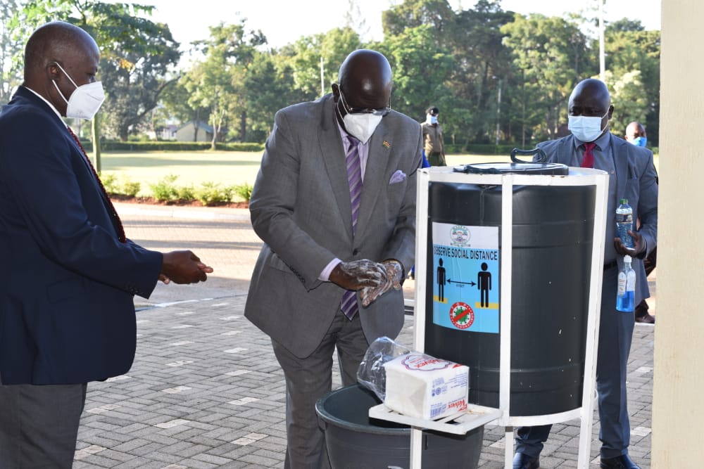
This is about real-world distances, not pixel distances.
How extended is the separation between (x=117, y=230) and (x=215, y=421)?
2735mm

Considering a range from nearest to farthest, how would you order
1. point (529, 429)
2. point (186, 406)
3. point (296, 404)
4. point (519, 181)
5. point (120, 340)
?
point (519, 181) → point (120, 340) → point (296, 404) → point (529, 429) → point (186, 406)

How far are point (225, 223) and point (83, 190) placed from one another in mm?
16532

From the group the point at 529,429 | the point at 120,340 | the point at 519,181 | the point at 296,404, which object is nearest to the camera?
the point at 519,181

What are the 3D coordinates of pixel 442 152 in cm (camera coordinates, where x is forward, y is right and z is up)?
(1744, 183, 167)

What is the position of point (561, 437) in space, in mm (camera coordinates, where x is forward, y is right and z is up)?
(5375, 1309, -1272)

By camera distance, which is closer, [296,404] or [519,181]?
[519,181]

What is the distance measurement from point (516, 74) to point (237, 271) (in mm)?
69031

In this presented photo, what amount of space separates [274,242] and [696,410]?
1850 millimetres

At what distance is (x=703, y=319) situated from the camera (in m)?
2.25

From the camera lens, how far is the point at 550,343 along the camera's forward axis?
2.79m

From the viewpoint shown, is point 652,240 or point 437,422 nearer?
point 437,422

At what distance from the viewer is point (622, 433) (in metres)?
4.64

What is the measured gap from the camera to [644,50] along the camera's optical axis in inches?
2753

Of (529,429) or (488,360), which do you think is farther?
(529,429)

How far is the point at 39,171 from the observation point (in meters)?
2.88

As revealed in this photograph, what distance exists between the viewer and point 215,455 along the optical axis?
16.6ft

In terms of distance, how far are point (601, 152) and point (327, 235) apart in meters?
1.74

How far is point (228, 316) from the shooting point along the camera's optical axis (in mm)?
9320

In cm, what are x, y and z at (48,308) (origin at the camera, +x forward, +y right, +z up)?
(299, -106, -26)

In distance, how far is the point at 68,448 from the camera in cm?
312

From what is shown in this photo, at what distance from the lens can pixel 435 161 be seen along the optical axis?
18.0 metres

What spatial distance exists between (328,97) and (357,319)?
100cm
